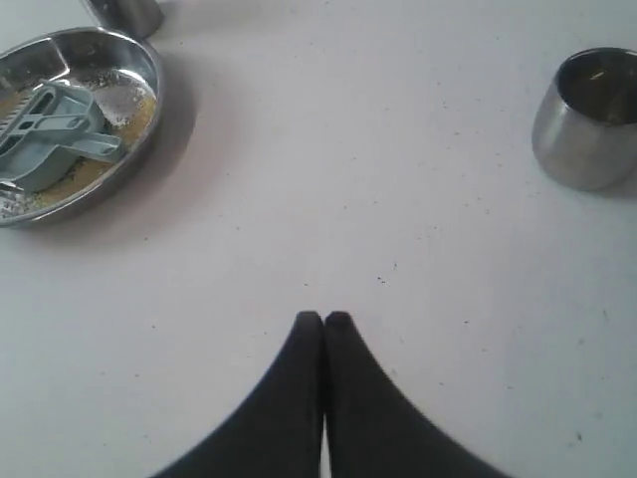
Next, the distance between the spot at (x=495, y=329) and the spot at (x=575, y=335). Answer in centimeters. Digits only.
5

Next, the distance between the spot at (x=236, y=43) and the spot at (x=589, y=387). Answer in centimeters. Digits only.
46

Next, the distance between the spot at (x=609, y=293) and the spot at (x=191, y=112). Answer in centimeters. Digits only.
39

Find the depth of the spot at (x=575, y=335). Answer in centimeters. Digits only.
32

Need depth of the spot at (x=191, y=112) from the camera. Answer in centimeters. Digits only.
49

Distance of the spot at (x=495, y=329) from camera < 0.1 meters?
Nope

